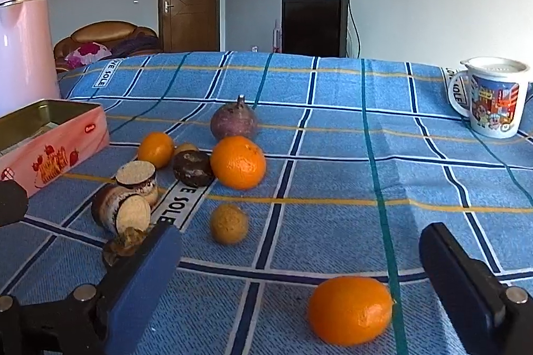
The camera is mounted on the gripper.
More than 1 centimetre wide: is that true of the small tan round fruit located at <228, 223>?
Yes
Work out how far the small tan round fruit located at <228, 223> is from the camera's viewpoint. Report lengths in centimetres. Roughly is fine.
19 centimetres
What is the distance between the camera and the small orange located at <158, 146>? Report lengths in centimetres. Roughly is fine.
29 centimetres
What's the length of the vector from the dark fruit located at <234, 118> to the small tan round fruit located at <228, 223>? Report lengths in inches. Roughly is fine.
6 inches
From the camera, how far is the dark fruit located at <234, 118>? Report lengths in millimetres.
328 millimetres
